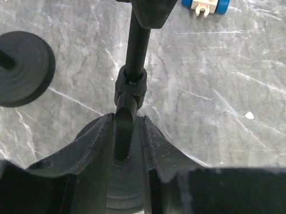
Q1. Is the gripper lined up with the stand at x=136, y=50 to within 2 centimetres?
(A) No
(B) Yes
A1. A

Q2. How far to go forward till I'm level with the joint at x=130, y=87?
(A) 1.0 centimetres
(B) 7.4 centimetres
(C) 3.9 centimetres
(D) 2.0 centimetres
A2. D

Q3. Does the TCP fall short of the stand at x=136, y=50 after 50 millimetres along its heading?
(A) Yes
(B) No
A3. B

